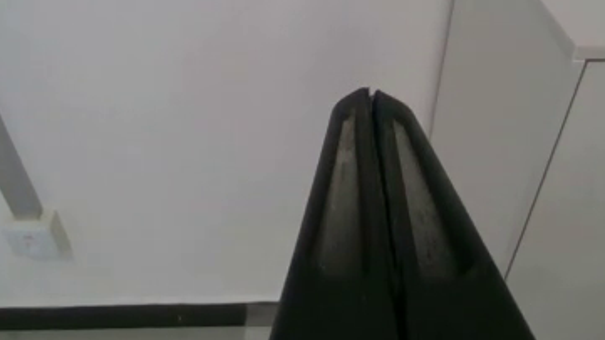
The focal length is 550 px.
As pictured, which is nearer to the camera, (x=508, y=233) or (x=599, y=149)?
(x=599, y=149)

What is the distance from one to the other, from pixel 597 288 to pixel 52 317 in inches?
36.08

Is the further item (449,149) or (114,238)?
(114,238)

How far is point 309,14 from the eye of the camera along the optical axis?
0.629m

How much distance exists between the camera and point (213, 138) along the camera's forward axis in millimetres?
754

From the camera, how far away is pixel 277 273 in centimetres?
96.8

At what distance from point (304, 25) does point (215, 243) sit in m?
0.423

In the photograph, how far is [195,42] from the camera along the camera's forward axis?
2.140 feet

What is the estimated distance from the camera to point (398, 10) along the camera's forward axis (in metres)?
0.624

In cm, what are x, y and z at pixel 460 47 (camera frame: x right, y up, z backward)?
(17.2, 13.4, -58.7)

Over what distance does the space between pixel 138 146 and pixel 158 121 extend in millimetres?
56

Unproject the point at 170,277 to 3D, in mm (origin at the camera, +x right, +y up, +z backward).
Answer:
(-228, -184, -972)

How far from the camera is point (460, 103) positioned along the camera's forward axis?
59.6 centimetres

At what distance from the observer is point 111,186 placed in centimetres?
81.9

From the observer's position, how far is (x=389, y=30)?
64.1 centimetres

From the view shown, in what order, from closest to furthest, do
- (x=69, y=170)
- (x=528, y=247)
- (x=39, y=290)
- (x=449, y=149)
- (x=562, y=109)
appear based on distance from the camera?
(x=562, y=109) → (x=528, y=247) → (x=449, y=149) → (x=69, y=170) → (x=39, y=290)

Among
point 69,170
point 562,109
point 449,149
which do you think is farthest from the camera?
point 69,170

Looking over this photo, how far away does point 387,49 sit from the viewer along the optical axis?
2.164 feet

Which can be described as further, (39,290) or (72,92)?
(39,290)

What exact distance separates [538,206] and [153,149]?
0.529 metres

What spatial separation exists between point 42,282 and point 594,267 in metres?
0.870

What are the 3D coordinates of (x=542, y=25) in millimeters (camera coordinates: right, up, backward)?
(172, 104, -382)

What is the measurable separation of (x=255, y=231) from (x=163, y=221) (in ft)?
0.473
